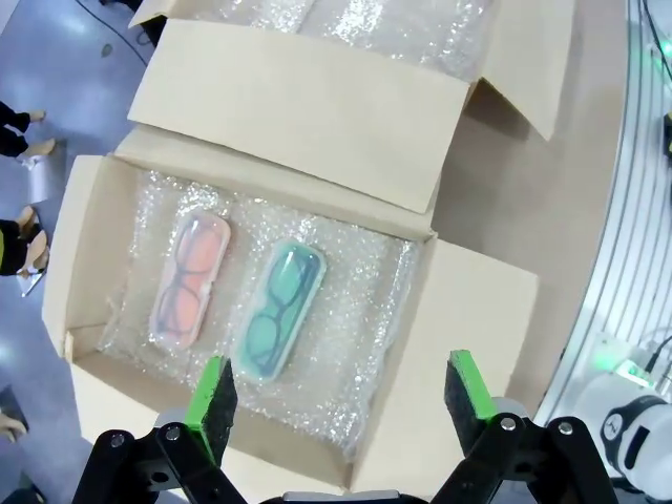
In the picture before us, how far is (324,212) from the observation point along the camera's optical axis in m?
0.392

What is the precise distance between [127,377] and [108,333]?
86 mm

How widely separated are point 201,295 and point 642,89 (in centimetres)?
74.4

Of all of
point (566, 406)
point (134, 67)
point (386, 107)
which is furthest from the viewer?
point (134, 67)

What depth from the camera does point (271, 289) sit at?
421 mm

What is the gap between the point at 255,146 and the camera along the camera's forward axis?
1.159ft

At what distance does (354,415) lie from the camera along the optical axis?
40.9 cm

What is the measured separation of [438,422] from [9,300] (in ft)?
7.227

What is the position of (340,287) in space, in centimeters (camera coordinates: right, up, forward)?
(0.5, -3.2, 41.3)

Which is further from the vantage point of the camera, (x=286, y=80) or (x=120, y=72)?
(x=120, y=72)

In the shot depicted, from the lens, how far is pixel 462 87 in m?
0.304

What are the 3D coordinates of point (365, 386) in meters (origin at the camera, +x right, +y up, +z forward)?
(0.034, -0.144, 0.407)

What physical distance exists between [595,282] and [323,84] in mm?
376

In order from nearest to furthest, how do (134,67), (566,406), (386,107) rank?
(386,107) < (566,406) < (134,67)

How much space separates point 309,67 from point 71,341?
402 millimetres

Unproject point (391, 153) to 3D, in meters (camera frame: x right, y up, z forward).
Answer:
(0.050, 0.093, 0.331)

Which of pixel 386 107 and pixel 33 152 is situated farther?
pixel 33 152

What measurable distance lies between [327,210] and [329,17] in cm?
25.5

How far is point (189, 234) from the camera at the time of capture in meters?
0.436

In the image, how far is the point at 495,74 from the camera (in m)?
0.290

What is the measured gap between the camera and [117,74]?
1.507 m

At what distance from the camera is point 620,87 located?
370 millimetres

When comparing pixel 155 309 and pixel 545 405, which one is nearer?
pixel 545 405
